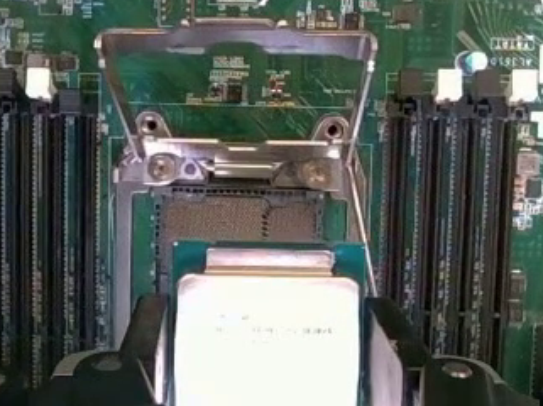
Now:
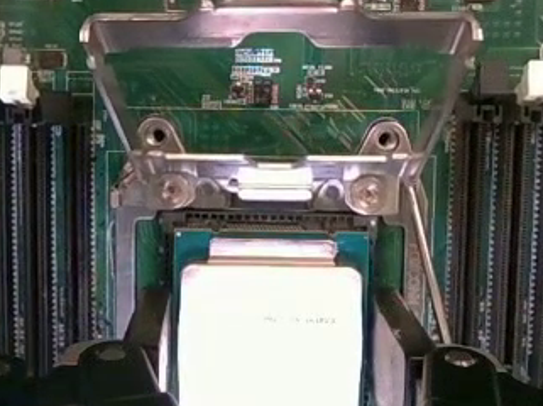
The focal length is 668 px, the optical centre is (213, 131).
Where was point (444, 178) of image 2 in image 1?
[378, 162]
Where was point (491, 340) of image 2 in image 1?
[416, 293]
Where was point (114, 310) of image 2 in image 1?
[114, 266]
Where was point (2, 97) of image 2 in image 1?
[28, 93]
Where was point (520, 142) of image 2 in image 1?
[437, 134]
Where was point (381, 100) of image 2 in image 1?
[329, 99]
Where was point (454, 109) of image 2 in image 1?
[386, 106]
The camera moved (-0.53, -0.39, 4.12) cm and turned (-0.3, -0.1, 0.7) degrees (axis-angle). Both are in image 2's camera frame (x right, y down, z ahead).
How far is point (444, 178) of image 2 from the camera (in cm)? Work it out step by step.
In image 1: (378, 162)
Lens distortion: small
With the camera's turn undone = (378, 162) rotated by (0.3, 0.1, -0.7) degrees = (380, 156)
Parallax in x = 380 - 444 = -64 px
Pixels from centre = 380 - 213 = 167 px
Depth = (focal length * move right - pixels from centre * move ahead) / parallax = (668 * (-0.53) - 167 * 4.12) / (-64) = (-354.04 - 688.04) / (-64) = -1042.08 / (-64) = 16.3 cm
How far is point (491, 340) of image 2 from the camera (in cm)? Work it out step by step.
In image 1: (416, 293)
Lens distortion: small
With the camera's turn undone = (416, 293) rotated by (0.3, 0.1, -0.7) degrees = (419, 287)
Parallax in x = 419 - 491 = -72 px
Pixels from centre = 419 - 213 = 206 px
Depth = (focal length * move right - pixels from centre * move ahead) / parallax = (668 * (-0.53) - 206 * 4.12) / (-72) = (-354.04 - 848.72) / (-72) = -1202.76 / (-72) = 16.7 cm
